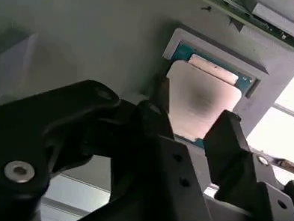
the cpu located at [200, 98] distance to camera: 16.4 centimetres
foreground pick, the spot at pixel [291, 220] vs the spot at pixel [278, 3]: the spot at pixel [291, 220]
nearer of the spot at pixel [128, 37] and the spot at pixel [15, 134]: the spot at pixel [15, 134]
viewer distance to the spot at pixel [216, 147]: 14.5 centimetres
